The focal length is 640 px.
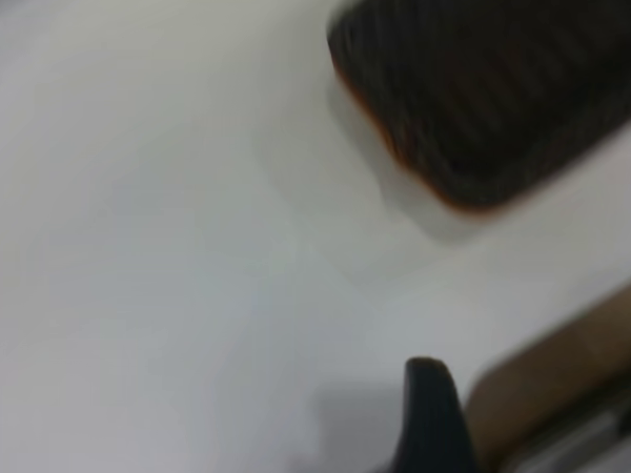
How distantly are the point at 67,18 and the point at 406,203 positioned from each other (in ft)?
1.238

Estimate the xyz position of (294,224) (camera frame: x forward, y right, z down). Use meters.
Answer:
(0.583, -0.019, -0.011)

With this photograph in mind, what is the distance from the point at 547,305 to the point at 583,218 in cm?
8.2

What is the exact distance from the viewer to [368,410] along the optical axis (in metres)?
0.546

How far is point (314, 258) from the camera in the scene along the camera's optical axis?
1.889 feet

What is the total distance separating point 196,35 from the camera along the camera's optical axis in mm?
626

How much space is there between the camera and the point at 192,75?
0.619 meters

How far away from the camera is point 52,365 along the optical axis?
0.582m

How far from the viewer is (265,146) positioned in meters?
0.598

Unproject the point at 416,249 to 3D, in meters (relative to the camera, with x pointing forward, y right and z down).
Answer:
(0.567, 0.090, 0.012)

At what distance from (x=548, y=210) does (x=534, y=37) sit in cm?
15.3

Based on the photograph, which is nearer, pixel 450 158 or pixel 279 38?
pixel 450 158

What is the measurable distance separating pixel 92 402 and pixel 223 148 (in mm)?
255

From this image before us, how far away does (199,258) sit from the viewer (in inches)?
23.09

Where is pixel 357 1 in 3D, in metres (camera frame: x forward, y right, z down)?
(0.483, 0.031, -0.175)

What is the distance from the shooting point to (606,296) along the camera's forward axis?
538 mm

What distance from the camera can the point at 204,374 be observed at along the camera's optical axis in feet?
1.859

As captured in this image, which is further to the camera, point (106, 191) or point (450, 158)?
point (106, 191)

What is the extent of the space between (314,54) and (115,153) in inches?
8.26

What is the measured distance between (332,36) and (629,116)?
0.219 meters
